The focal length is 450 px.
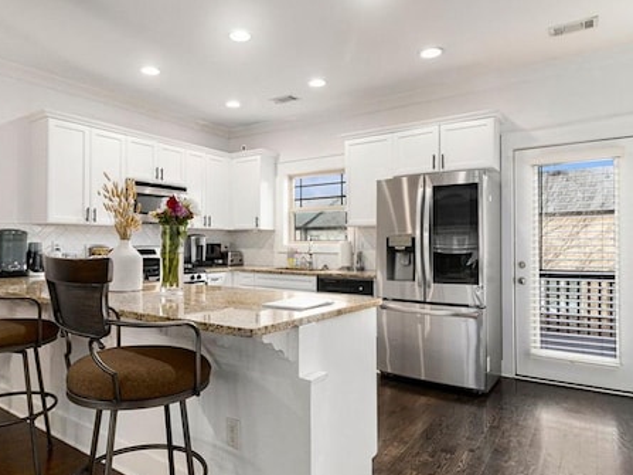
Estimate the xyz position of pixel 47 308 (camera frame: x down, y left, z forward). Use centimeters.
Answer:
(44, 167, 262)

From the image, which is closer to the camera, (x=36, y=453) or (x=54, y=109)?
(x=36, y=453)

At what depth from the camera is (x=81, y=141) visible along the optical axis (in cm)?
397

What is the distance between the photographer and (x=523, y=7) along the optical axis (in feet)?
10.3

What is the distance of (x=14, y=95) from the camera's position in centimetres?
377

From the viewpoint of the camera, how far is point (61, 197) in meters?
3.83

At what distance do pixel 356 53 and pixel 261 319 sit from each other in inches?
114

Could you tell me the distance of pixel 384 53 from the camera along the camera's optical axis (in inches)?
150

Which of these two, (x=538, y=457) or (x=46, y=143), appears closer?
(x=538, y=457)

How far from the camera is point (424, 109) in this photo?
478 cm

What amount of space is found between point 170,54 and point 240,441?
3.12 m

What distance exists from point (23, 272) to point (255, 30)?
109 inches

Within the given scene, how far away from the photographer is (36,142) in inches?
151

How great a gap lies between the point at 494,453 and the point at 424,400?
37.0 inches

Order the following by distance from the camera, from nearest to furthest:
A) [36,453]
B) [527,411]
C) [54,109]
[36,453] < [527,411] < [54,109]

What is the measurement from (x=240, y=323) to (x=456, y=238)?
281cm

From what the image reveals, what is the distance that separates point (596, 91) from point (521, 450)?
117 inches

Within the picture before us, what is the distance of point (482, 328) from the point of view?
3.79 m

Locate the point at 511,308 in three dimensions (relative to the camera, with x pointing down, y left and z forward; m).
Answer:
(0.65, -1.75, 4.25)

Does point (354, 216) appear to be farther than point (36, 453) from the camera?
Yes

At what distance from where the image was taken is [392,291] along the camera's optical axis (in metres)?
4.17

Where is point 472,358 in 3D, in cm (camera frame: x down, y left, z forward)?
(98, -124, 375)

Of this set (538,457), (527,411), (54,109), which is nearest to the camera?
(538,457)
